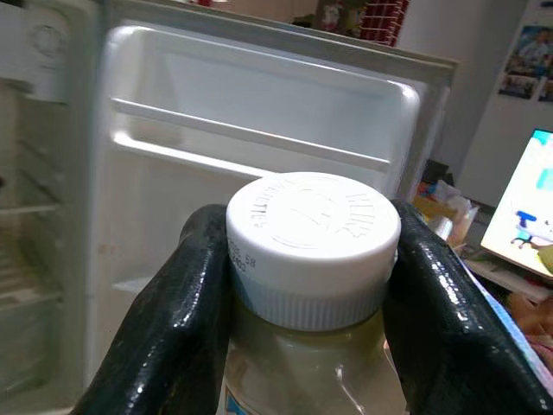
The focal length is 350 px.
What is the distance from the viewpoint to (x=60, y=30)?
1.575 feet

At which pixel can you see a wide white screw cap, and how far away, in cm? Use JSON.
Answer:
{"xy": [313, 228], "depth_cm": 6.9}

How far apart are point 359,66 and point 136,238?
36.5cm

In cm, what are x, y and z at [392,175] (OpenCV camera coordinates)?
(12.7, -3.0, 37.3)

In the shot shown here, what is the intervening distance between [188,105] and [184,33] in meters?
0.085

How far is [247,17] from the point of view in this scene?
43.6 cm

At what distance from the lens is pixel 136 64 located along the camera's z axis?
0.385 m

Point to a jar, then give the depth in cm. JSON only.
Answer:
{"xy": [307, 286], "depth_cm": 6.3}

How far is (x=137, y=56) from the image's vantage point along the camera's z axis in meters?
0.384

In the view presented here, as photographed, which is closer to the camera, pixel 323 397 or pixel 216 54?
pixel 323 397

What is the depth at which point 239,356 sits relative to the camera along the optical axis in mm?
78

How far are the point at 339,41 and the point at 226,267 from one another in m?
0.433

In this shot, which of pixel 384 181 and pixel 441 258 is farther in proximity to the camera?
pixel 384 181

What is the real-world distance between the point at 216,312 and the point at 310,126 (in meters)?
0.377

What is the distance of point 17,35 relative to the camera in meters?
0.452

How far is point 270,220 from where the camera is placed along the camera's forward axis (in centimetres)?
7.1

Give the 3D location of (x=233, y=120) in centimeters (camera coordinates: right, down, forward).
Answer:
(-5.1, -10.4, 43.7)

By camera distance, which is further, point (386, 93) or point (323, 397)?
point (386, 93)

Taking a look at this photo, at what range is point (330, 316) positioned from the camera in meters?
0.067
